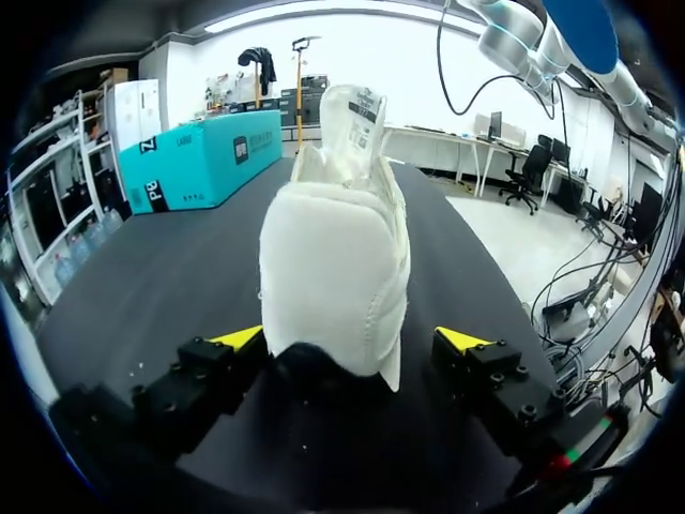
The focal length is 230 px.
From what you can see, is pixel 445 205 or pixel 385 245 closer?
pixel 385 245

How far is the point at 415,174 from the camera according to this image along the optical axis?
1.698 ft

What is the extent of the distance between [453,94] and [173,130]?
3321 mm

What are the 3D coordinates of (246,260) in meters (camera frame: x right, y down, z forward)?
(-0.112, 0.012, 0.226)

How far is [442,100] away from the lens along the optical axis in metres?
2.388

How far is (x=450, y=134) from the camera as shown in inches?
88.72

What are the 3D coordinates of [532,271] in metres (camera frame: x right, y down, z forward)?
(1.447, 0.173, 1.353)

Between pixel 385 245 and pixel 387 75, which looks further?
pixel 387 75

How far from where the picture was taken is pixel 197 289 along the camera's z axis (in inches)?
7.30

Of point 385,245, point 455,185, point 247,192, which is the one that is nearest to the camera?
point 385,245

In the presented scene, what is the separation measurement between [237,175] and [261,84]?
240.3cm

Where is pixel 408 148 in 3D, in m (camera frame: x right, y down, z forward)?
(0.821, -1.435, 2.890)

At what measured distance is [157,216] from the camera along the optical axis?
32.5 cm

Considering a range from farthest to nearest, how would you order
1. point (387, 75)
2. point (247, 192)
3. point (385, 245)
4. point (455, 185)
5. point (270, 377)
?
point (455, 185), point (387, 75), point (247, 192), point (270, 377), point (385, 245)

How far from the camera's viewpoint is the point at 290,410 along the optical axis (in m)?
0.109

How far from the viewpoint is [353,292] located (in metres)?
0.071

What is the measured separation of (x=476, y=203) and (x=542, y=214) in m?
1.244

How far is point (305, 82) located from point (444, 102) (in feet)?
6.052

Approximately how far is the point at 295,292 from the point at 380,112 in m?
0.147

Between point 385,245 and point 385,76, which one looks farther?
point 385,76

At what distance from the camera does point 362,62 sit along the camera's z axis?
2139 mm

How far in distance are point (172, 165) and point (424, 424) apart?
0.475 meters

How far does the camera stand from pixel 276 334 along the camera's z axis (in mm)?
78
